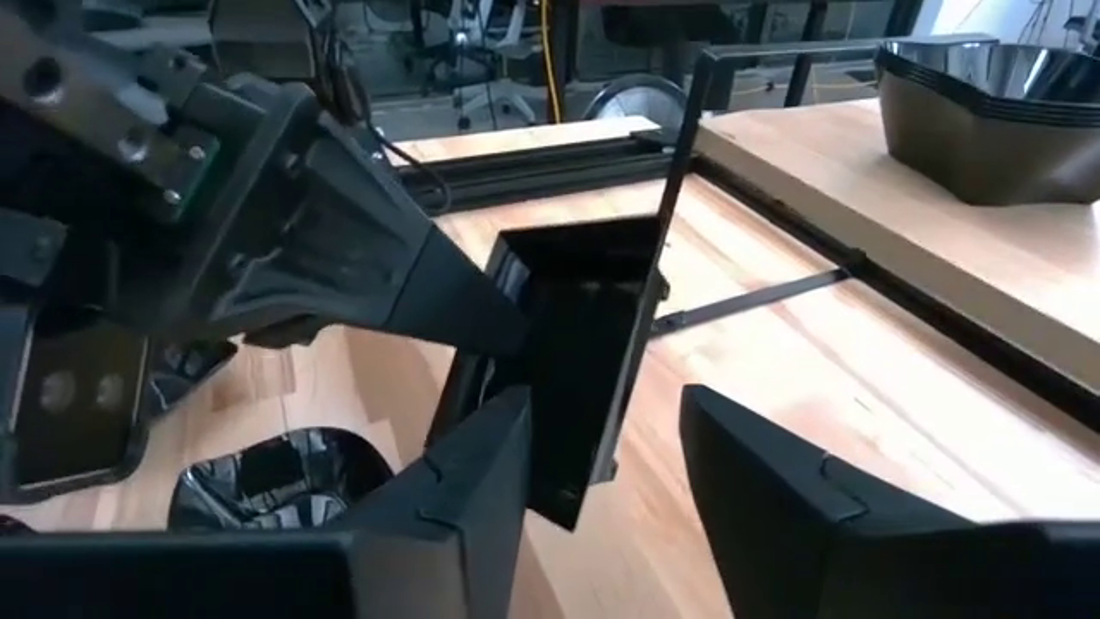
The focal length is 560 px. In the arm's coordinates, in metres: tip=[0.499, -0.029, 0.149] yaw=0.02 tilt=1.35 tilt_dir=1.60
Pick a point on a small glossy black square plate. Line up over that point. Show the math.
Small glossy black square plate: at (585, 372)
Where the gripper would land: (611, 435)
Offset right in the image ≈ -0.005 m
Offset up in the image ≈ 0.017 m
Image right, in the arm's axes = (cos(yaw), sin(yaw)) = (cos(0.02), sin(0.02)) = (1.000, 0.020)
Image up, in the arm's axes = (-sin(yaw), cos(yaw)) = (-0.020, 1.000)
Move = offset right × image right + offset up × image up = -0.005 × (1.000, 0.020) + 0.017 × (-0.020, 1.000) = (-0.005, 0.017) m
Target = tip + move = (0.499, -0.029) + (-0.005, 0.017) = (0.494, -0.012) m
Distance to move = √((-0.005)² + 0.017²) = 0.018 m
Lined up already (within 0.02 m)? 0.018 < 0.02, so yes
